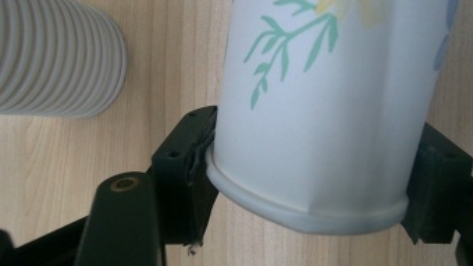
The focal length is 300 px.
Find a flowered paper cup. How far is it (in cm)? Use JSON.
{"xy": [340, 28], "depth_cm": 5.8}
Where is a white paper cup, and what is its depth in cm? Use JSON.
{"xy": [54, 55], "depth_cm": 14.7}
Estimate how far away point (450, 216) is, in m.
0.078
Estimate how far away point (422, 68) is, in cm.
6.4
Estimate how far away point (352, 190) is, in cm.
6.7
